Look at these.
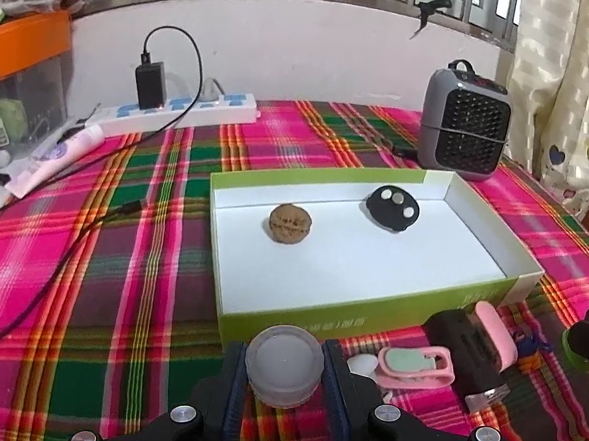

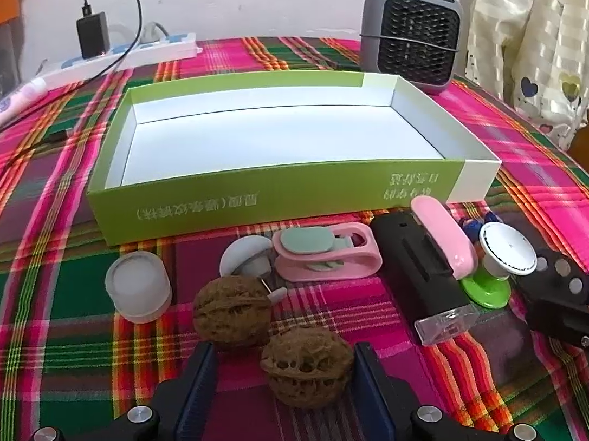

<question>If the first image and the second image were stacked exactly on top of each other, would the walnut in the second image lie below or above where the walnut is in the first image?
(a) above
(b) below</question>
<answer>b</answer>
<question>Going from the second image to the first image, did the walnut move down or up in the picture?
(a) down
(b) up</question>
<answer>b</answer>
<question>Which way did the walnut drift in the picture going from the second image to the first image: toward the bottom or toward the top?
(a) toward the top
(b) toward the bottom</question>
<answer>a</answer>
